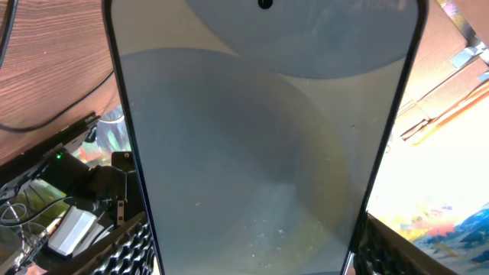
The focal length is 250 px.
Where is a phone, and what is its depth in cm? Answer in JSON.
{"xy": [262, 80], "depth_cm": 6.4}
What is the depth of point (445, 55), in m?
0.81
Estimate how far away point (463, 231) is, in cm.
118.5
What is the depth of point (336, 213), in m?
0.08
